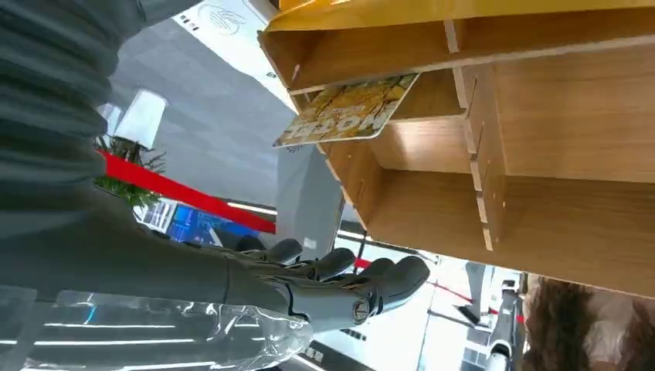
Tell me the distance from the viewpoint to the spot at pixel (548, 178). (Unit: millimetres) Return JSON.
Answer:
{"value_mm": 212}
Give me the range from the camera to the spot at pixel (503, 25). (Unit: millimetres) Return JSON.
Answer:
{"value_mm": 128}
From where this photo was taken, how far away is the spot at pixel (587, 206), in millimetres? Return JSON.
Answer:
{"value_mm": 195}
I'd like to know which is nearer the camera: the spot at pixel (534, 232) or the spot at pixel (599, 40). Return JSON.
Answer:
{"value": "spot at pixel (599, 40)"}
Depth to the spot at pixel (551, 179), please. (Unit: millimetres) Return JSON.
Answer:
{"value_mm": 211}
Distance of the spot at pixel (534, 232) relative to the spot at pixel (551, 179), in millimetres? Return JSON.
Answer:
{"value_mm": 36}
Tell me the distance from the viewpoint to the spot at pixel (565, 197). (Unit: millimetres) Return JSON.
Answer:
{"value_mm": 203}
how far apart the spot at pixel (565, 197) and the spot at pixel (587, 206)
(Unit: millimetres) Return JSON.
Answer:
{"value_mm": 12}
